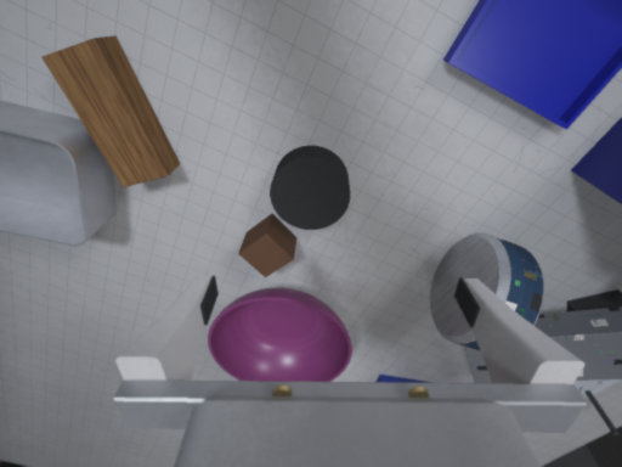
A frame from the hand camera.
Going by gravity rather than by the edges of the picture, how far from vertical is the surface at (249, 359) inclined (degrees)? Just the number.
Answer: 35
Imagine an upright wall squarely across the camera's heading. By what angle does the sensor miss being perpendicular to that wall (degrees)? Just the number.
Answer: 34
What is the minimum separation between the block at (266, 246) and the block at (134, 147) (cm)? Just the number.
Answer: 7.5
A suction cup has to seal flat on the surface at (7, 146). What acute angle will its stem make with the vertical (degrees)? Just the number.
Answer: 0
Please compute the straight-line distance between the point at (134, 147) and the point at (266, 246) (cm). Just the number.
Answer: 11.2
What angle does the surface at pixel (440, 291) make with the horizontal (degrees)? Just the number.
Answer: 90
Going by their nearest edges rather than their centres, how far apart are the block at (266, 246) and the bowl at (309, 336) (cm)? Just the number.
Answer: 1.4
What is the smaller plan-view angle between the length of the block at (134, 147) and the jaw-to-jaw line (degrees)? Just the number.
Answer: 74
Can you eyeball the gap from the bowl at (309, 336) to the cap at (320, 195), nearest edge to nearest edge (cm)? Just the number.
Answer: 5.9
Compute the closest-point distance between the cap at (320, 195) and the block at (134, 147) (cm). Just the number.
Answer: 7.1
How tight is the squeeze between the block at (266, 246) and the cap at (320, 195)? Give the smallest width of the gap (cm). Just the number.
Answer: 1.4
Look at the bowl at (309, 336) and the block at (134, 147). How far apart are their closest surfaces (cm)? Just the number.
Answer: 11.3
